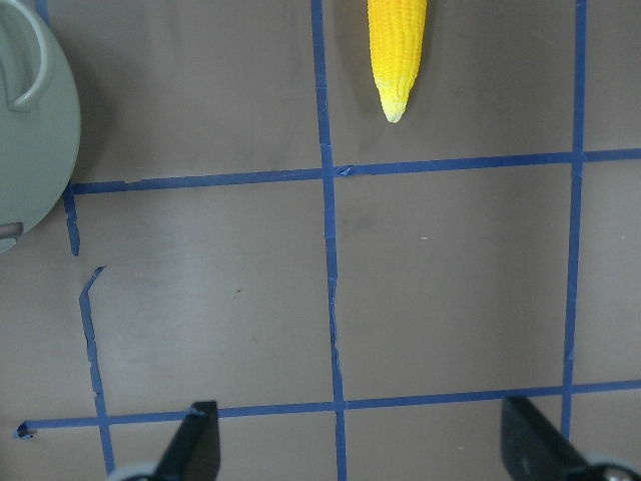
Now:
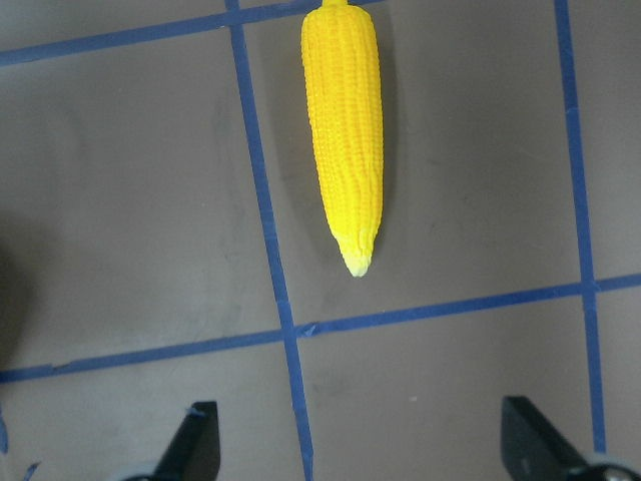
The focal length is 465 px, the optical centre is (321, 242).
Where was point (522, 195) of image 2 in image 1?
[532, 72]
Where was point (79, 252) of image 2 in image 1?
[158, 84]
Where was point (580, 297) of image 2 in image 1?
[570, 164]
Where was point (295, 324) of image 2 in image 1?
[334, 165]
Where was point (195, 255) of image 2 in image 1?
[256, 96]
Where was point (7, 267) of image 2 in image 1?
[95, 91]
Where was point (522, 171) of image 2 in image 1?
[534, 51]
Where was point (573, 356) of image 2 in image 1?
[558, 215]
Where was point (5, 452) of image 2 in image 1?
[76, 254]
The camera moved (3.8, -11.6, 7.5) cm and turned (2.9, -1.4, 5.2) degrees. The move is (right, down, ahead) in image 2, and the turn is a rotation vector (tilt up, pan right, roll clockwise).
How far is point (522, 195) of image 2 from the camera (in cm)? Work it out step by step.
In image 1: (532, 72)
Lens distortion: small
With the camera's turn undone = (532, 72) rotated by (-2.9, 1.4, -5.2) degrees = (527, 78)
Shift in y = 78 - 195 = -117 px
Pixels from centre = 78 - 242 = -164 px
Depth = (focal length × move down - pixels from centre × move ahead) / shift = (465 × (-11.6) - (-164) × 7.5) / (-117) = (-5394 - (-1230)) / (-117) = -4164 / (-117) = 35.6 cm
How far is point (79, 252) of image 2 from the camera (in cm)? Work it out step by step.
In image 1: (158, 84)
Lens distortion: small
With the camera's turn undone = (158, 84) rotated by (-2.9, 1.4, -5.2) degrees = (161, 125)
Shift in y = 125 - 252 = -127 px
Pixels from centre = 125 - 242 = -117 px
Depth = (focal length × move down - pixels from centre × move ahead) / shift = (465 × (-11.6) - (-117) × 7.5) / (-127) = (-5394 - (-877.5)) / (-127) = -4516.5 / (-127) = 35.6 cm
